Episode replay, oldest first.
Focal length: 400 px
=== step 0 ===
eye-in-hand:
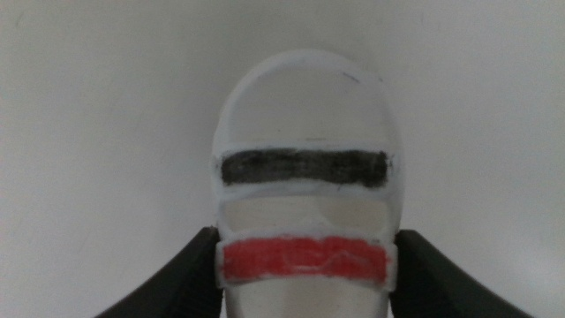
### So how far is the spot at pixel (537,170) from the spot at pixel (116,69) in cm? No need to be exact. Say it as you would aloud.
sixteen centimetres

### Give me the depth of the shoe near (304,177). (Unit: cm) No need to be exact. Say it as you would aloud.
ten centimetres

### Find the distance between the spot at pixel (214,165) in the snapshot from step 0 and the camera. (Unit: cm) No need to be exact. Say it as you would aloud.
ten centimetres

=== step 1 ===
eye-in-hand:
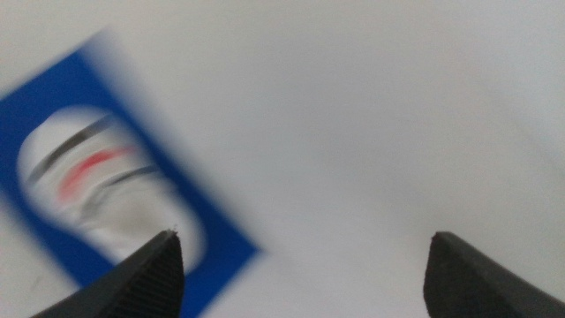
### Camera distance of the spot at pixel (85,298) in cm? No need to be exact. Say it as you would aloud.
eight centimetres

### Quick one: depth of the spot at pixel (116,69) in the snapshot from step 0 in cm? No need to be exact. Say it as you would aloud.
fourteen centimetres

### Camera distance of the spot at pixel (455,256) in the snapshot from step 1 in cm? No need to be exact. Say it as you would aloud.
ten centimetres

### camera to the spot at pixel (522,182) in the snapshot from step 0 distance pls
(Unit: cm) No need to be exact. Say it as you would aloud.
fifteen centimetres

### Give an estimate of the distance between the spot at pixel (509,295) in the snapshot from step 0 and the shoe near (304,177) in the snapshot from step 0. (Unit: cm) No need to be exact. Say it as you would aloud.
twelve centimetres

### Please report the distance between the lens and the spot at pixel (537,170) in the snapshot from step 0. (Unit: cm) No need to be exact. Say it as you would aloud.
fifteen centimetres

